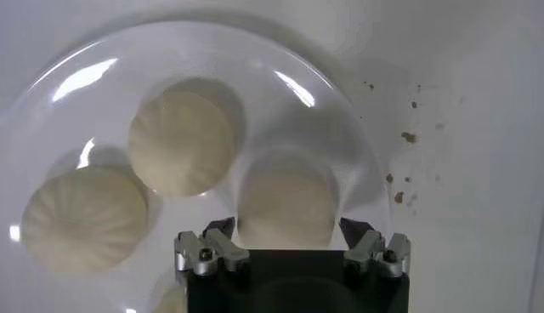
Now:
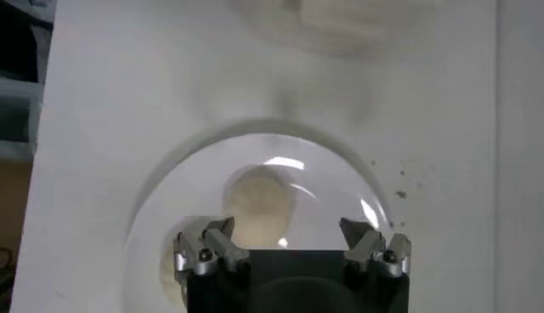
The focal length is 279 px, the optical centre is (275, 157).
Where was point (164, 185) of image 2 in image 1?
[37, 98]
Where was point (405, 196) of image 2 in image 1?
[414, 139]
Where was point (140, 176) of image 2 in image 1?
[16, 88]
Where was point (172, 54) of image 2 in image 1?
out of view
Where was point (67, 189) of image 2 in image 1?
out of view
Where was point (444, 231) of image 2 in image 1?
[470, 194]
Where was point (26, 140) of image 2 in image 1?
out of view
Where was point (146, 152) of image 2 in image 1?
[24, 52]
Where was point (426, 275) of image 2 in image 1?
[435, 252]
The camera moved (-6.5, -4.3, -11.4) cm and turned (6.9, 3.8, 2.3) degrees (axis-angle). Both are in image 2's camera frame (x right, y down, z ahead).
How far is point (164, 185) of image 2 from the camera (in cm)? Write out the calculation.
Match in image 1: (37, 98)
Lens distortion: small
Corrected for the turn = (37, 98) rotated by (-6.9, -3.8, -2.3) degrees = (6, 140)
Parallax in x = 6 - 164 = -158 px
Pixels from centre = 6 - 275 = -269 px
Depth = (focal length * move right - pixels from centre * move ahead) / parallax = (279 * (-6.5) - (-269) * (-11.4)) / (-158) = (-1813.5 - 3066.6) / (-158) = -4880.1 / (-158) = 30.9 cm
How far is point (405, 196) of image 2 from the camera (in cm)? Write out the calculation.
Match in image 1: (414, 139)
Lens distortion: small
Corrected for the turn = (414, 139) rotated by (-6.9, -3.8, -2.3) degrees = (391, 168)
Parallax in y = 168 - 196 = -28 px
Pixels from centre = 168 - 157 = 11 px
Depth = (focal length * move down - pixels from centre * move ahead) / parallax = (279 * (-4.3) - 11 * (-11.4)) / (-28) = (-1199.7 - (-125.4)) / (-28) = -1074.3 / (-28) = 38.4 cm
